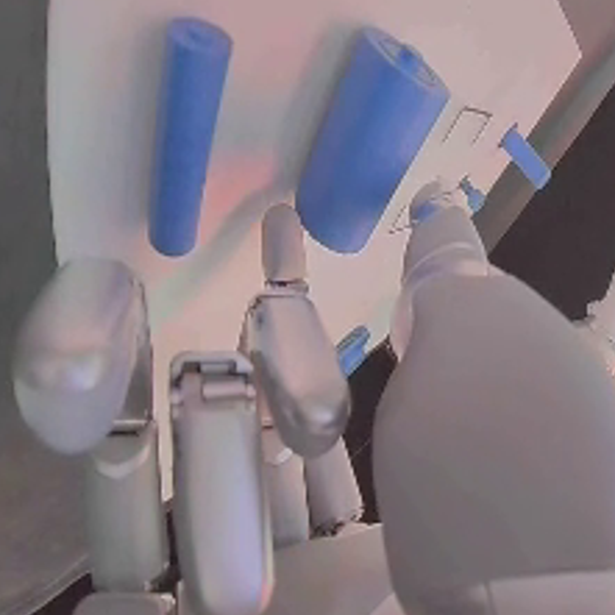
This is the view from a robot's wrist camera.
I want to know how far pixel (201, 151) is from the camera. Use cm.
The camera is 8.4 cm from pixel (201, 151).

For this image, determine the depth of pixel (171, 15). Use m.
Looks like 0.070 m.

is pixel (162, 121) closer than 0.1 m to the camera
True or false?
True.

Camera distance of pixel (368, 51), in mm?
It's about 99 mm away.

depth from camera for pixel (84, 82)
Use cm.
Looks like 6.8 cm.

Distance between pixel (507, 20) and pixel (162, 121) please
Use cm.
That's roughly 16.6 cm.

